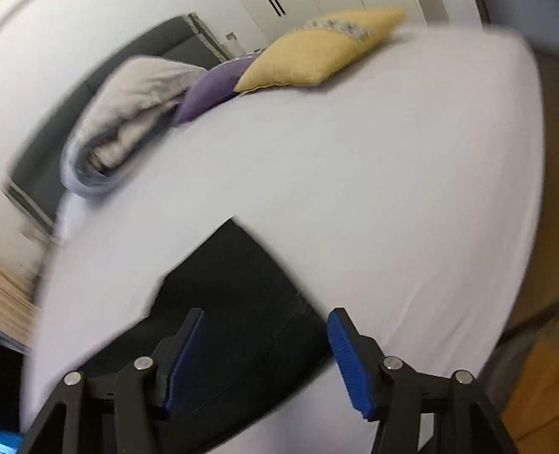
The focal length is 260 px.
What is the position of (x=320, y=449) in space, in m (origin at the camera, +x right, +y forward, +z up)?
(0.025, 0.105, -0.124)

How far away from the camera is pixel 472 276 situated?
5.11 inches

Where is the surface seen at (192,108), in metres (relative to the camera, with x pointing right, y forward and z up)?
(-0.309, 0.840, 0.437)

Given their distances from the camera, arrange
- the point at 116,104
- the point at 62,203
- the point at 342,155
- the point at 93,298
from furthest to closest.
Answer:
the point at 62,203 → the point at 116,104 → the point at 93,298 → the point at 342,155

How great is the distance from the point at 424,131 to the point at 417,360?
0.236 metres

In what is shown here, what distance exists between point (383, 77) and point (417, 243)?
1.190 ft

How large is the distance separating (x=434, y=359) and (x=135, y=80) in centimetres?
133.4

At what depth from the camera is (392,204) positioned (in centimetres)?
20.4

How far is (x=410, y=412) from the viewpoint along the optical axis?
1.95 inches

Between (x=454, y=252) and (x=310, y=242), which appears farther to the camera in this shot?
(x=310, y=242)

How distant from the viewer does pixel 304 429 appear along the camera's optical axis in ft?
0.387

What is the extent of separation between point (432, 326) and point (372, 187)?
0.139 meters

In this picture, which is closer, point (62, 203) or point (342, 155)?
point (342, 155)

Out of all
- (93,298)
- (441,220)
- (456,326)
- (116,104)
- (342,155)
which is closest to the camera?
(456,326)

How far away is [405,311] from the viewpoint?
0.142 meters

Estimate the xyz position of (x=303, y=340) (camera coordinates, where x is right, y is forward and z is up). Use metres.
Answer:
(0.016, 0.159, -0.074)

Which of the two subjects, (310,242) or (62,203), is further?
(62,203)

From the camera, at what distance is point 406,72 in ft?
1.183

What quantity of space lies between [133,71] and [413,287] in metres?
1.401

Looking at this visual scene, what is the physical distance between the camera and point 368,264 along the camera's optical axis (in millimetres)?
178

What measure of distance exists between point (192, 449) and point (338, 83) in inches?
22.81

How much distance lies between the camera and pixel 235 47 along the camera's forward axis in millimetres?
1808

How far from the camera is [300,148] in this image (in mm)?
343
